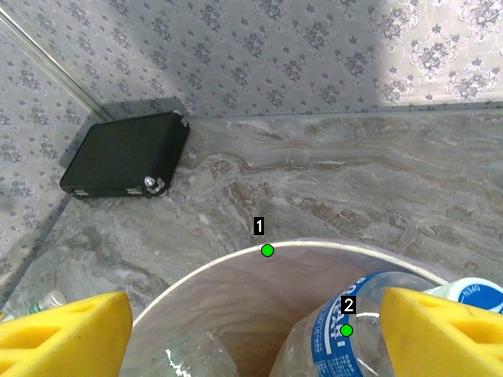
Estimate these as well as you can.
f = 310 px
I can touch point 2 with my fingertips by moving 4.0cm to the right, 4.0cm down and 2.4cm forward.
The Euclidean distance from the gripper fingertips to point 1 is 9.2cm.
